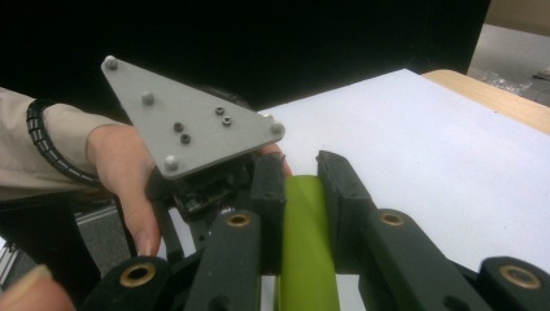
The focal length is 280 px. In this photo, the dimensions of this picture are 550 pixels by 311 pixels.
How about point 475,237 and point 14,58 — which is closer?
point 475,237

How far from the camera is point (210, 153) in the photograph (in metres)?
0.134

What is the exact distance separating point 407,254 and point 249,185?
125 mm

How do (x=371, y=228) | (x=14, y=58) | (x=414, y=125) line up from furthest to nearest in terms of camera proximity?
1. (x=14, y=58)
2. (x=414, y=125)
3. (x=371, y=228)

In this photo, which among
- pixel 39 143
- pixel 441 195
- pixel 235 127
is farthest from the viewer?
pixel 441 195

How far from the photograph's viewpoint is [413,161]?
0.342 meters

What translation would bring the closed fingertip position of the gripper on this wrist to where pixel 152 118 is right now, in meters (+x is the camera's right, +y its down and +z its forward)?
(-0.066, -0.026, 0.018)

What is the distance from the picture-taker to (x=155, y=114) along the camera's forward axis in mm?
131

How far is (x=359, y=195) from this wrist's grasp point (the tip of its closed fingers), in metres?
0.034

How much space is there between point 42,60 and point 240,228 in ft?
2.329

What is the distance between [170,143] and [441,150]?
337 millimetres

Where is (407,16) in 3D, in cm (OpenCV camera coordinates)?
(57.4, -60.6, 120.1)

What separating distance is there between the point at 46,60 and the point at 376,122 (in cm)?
65.2

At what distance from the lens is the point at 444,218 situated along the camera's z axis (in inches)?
10.74

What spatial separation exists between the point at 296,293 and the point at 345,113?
1.328 ft

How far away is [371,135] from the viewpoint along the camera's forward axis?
1.293 feet

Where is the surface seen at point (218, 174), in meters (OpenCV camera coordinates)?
(-0.034, 0.011, 0.171)

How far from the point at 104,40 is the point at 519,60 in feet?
7.709

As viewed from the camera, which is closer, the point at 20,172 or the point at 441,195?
the point at 20,172

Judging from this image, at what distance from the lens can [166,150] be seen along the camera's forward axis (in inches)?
5.08

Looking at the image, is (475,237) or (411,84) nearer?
(475,237)

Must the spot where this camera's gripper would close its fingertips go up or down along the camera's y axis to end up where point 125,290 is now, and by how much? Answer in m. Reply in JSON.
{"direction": "down", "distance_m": 0.018}

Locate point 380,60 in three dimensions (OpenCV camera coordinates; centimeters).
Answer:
(45.8, -41.7, 120.8)

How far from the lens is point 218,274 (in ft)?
0.185

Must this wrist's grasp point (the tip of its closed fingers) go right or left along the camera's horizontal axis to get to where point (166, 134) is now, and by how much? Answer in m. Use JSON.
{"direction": "left", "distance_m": 0.059}

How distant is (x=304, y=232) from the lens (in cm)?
8.9

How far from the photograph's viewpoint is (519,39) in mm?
2071
